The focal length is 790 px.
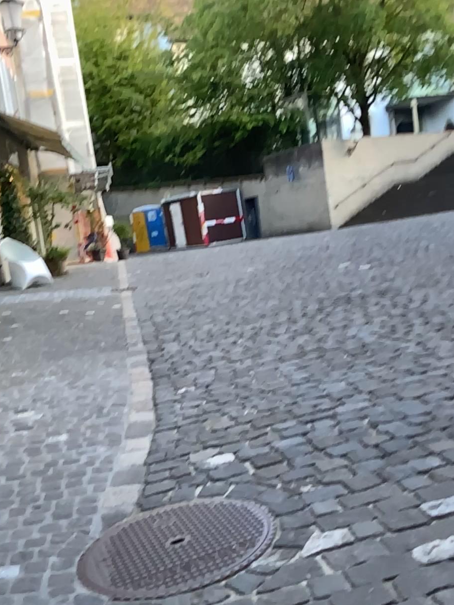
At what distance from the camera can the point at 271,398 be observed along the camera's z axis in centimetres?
429

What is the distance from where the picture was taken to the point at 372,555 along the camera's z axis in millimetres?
2455

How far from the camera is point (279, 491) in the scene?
3.09 metres

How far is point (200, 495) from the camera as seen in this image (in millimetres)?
3212

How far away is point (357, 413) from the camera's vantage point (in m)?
3.80

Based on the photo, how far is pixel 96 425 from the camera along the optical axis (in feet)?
14.3

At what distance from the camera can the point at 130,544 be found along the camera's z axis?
113 inches
